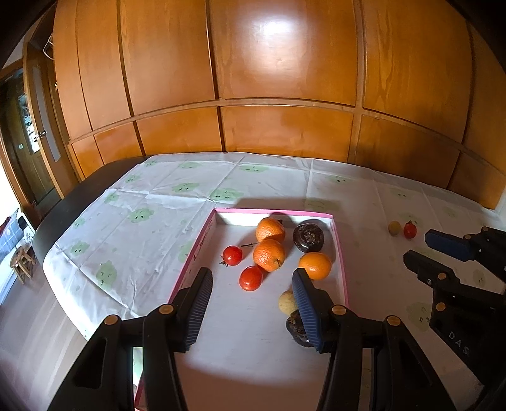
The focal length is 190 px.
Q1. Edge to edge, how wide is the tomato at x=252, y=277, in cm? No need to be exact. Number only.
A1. 3

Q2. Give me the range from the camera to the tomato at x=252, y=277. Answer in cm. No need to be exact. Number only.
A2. 21

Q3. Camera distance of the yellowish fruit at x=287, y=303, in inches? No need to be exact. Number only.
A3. 7

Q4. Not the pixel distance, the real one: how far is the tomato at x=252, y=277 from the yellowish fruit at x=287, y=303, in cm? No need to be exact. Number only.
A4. 5

